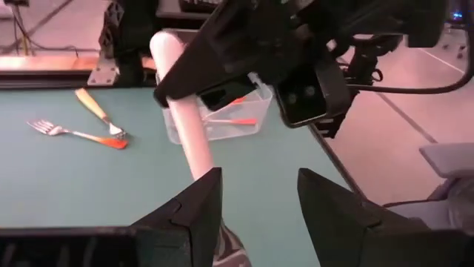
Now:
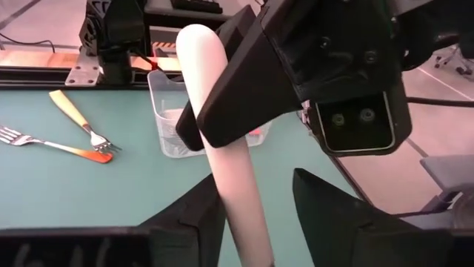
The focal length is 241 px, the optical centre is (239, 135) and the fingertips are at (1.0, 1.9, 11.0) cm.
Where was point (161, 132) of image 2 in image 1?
[167, 122]
